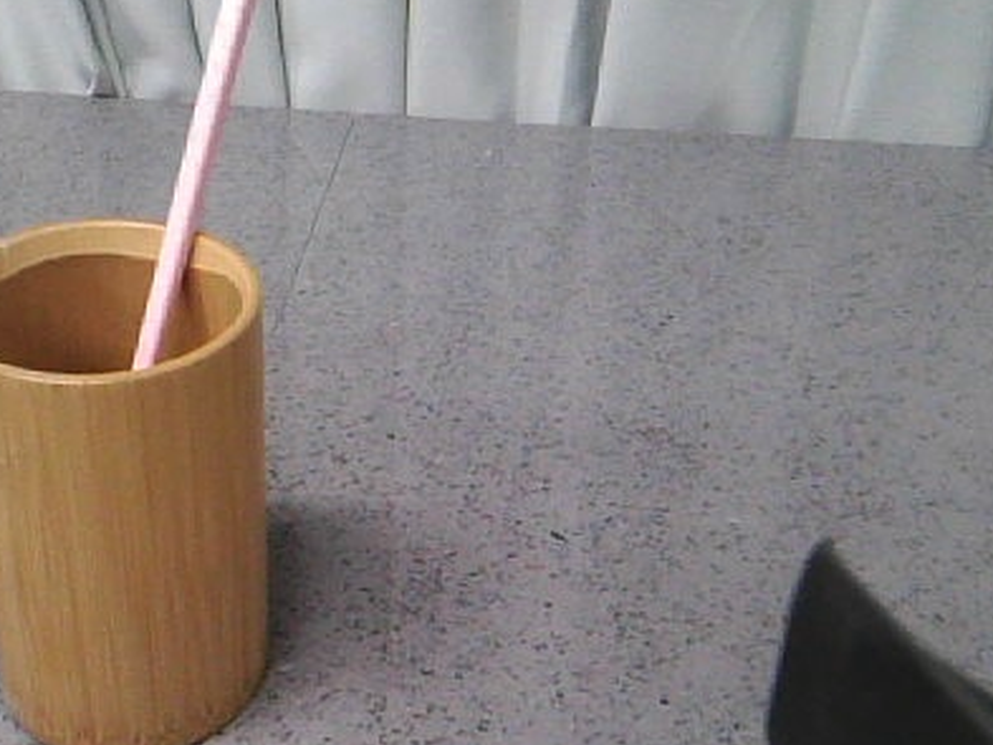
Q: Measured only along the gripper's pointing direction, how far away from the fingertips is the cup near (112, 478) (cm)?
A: It's 16.9 centimetres.
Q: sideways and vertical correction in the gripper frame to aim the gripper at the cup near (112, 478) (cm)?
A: The gripper should go 5.8 centimetres to the left and 6.0 centimetres down.
